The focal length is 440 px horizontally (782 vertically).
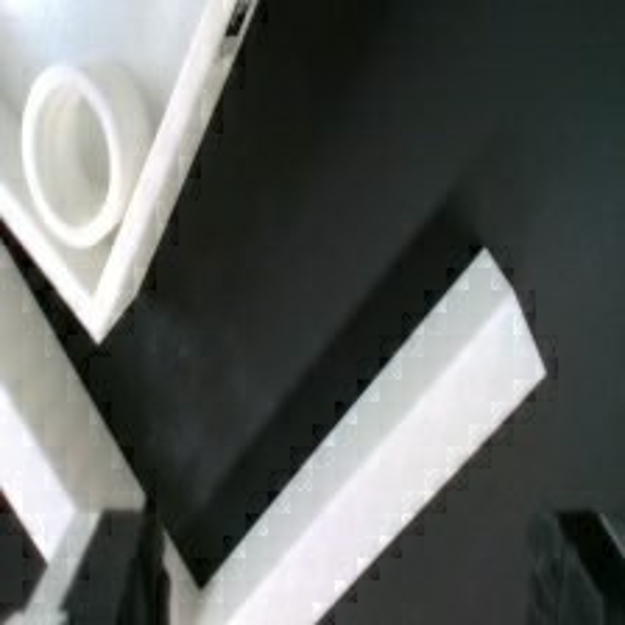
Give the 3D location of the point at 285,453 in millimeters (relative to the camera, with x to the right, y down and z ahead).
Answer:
(-13, 35, 186)

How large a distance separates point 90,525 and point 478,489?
0.506 ft

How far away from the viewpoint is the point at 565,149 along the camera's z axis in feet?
0.52

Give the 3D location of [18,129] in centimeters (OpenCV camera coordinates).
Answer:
(-11.0, -3.7, 16.2)

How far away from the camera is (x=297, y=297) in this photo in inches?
6.85

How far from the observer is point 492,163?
0.16 meters

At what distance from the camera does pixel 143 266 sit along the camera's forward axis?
6.53 inches

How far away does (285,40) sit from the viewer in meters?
0.16

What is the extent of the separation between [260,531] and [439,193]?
0.10 meters

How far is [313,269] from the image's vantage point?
0.17m

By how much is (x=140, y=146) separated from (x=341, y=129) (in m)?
0.07

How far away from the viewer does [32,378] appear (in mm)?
165

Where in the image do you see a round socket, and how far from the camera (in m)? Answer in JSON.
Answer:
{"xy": [79, 154], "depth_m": 0.166}

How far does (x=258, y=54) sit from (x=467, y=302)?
0.291 feet

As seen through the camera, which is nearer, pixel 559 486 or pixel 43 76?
pixel 43 76

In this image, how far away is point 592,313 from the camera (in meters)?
0.17

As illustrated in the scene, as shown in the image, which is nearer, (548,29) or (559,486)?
(548,29)

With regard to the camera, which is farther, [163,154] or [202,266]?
[202,266]

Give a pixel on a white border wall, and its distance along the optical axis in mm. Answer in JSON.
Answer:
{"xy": [392, 419], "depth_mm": 153}
